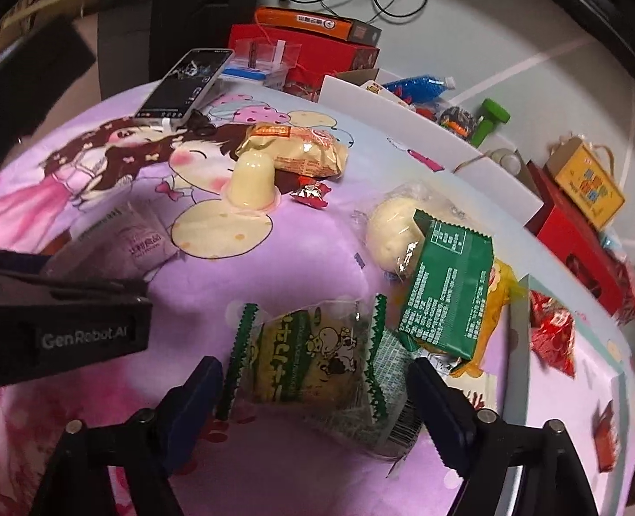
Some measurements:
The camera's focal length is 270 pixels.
**How far is the crinkly green-edged snack packet seen at column 308, row 362 from the cartoon-print blanket seen at column 308, row 256? I need it in cm.**
8.8

**Check if the phone seen at column 186, row 85 is closer to camera than the glossy dark green packet seen at column 446, row 287. Yes or no?**
no

**Figure out the depth difference between the cartoon-print blanket seen at column 308, row 256 and the closer spot at pixel column 344, row 504
I need it in cm.**
8.8

**Estimate the true distance between the phone seen at column 186, row 85 and the glossy dark green packet seen at column 446, row 287. I need it in cm.**
35.0

**does the crinkly green-edged snack packet seen at column 308, row 362 sit further than 7 cm away from the lens
Yes or no?**
yes

